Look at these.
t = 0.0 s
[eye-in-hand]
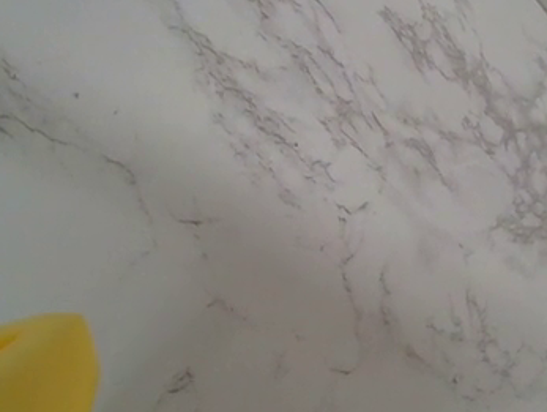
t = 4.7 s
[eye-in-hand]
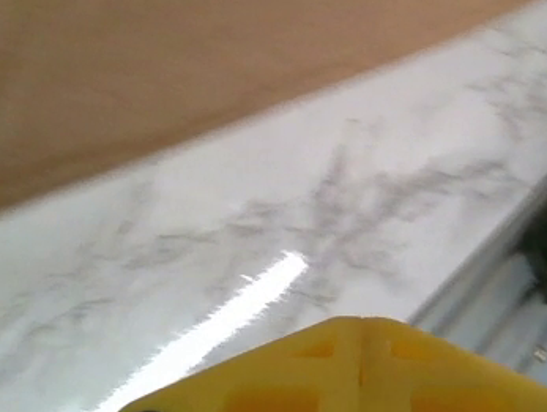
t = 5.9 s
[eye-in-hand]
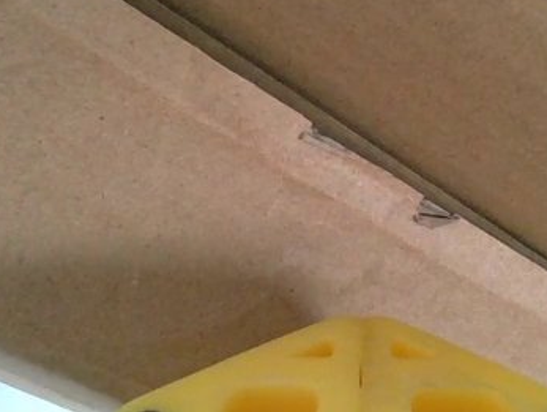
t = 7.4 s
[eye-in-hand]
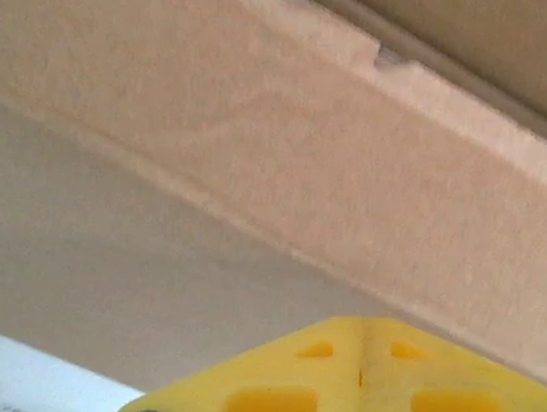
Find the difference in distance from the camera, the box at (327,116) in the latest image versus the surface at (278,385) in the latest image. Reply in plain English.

The additional distance from the camera to the box at (327,116) in the latest image, beyond the surface at (278,385) in the latest image, is 2.4 centimeters.

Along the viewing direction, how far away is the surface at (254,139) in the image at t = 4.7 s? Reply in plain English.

As far as I can tell, the surface at (254,139) in the image at t = 4.7 s is 28.1 centimeters from the camera.

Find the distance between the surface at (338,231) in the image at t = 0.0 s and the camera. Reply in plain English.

The surface at (338,231) in the image at t = 0.0 s has a depth from the camera of 36.5 centimeters.

